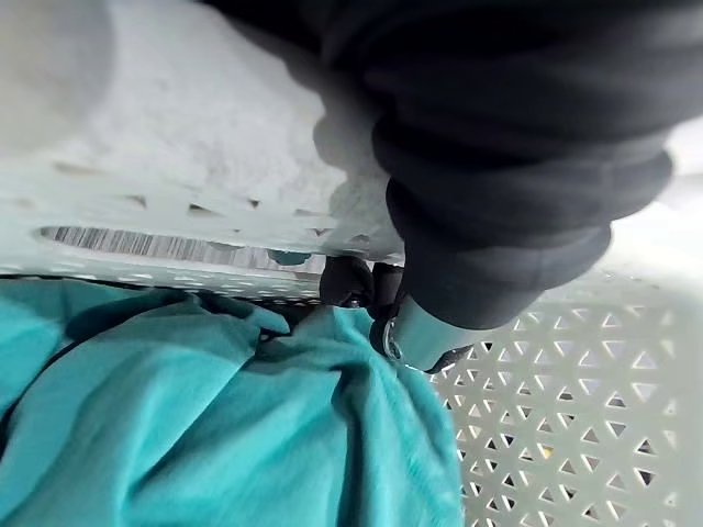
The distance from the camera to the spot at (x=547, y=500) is 16.3 cm.
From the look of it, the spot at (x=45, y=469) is 8.9 cm from the camera.
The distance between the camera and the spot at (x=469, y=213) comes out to 4.6 cm.
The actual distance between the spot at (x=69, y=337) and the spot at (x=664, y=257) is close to 19.5 cm.
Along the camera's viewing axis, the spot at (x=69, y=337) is 11.4 cm out.
